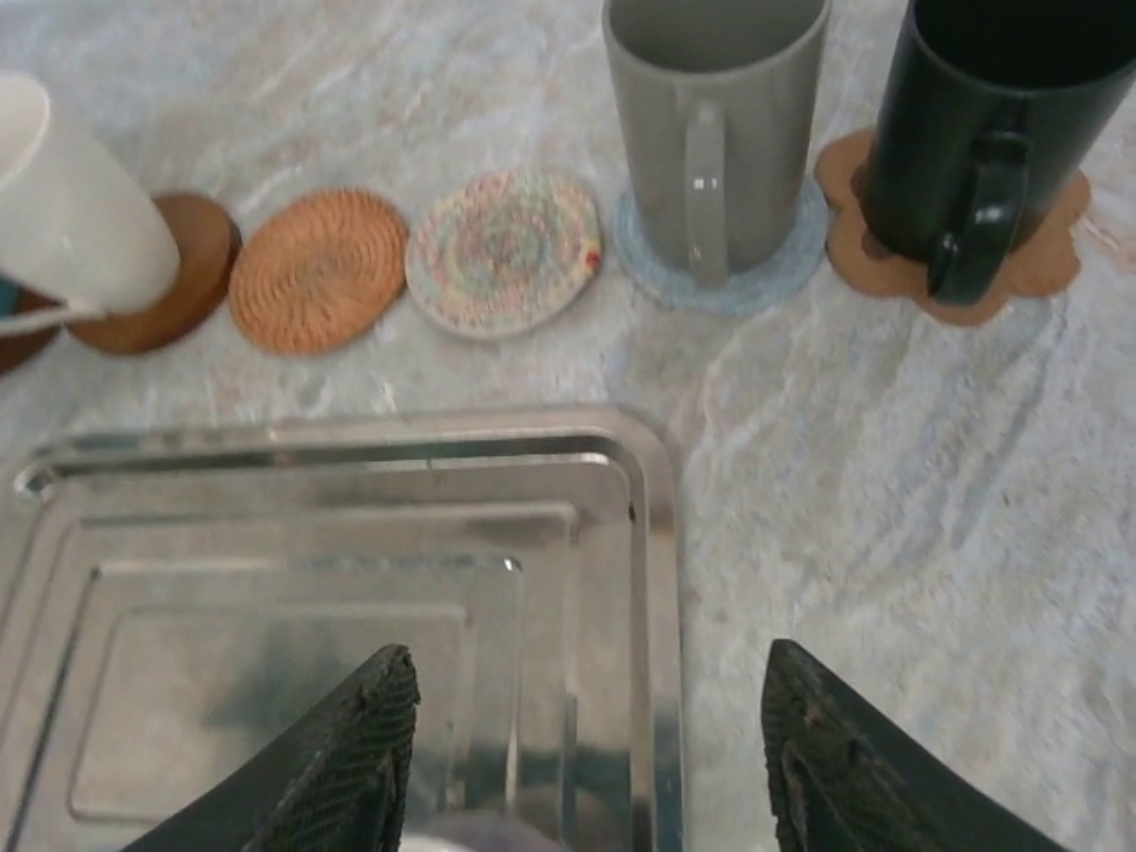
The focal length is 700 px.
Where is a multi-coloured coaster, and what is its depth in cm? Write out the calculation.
Location: (506, 249)
Edges: (420, 306), (592, 199)
Apparent size = sqrt((592 - 420)^2 + (306 - 199)^2) = 203 px
True size: about 10.5 cm
Depth = focal length * true size / apparent size = 700 * 10.5 / 203 = 36.2 cm
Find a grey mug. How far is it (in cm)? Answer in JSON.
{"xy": [716, 78], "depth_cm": 22.7}
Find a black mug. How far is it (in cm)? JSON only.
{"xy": [1003, 93], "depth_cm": 22.7}
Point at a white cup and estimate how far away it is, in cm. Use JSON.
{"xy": [89, 244], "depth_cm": 32.9}
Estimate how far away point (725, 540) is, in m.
0.287
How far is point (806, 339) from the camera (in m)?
0.315
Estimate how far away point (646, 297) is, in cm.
34.0
